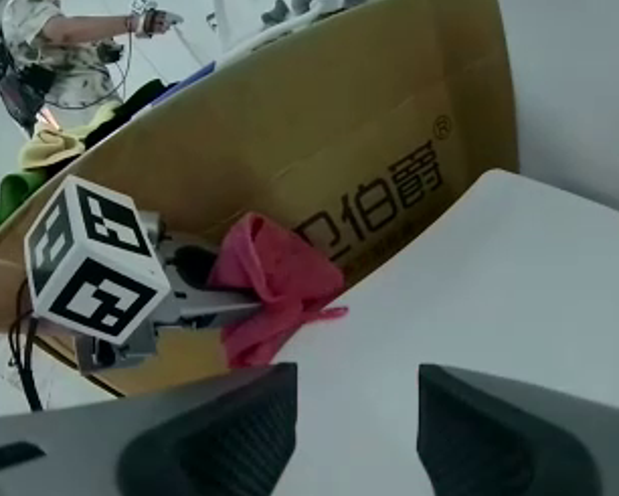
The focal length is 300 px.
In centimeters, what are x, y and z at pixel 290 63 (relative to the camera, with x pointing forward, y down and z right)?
(27.2, -18.1, -2.3)

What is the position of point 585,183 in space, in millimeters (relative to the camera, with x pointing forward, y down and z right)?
(238, -62, 287)

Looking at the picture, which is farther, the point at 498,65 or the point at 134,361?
the point at 498,65

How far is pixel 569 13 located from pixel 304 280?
0.350 metres

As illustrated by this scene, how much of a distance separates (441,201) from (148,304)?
16.02 inches

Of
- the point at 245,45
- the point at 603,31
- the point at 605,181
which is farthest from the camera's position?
the point at 245,45

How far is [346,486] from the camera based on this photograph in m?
0.197

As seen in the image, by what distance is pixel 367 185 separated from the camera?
380mm

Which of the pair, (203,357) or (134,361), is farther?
(203,357)

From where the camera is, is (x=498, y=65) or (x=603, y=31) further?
(x=498, y=65)

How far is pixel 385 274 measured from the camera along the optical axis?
1.003 feet

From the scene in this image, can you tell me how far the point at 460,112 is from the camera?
0.377 metres

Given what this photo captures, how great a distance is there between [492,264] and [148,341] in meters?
0.289

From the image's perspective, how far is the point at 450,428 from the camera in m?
0.078

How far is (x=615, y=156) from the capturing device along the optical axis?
19.0 cm

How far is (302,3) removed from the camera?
0.376 m

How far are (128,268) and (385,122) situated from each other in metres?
0.311

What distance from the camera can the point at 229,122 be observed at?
28.0cm

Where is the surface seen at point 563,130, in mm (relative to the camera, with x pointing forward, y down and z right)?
(230, -115, 254)

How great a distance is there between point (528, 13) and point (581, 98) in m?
0.094

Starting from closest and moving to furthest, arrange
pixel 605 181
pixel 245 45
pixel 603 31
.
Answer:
pixel 603 31, pixel 605 181, pixel 245 45

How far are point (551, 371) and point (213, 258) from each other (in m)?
0.308

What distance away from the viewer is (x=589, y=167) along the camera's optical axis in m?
0.224
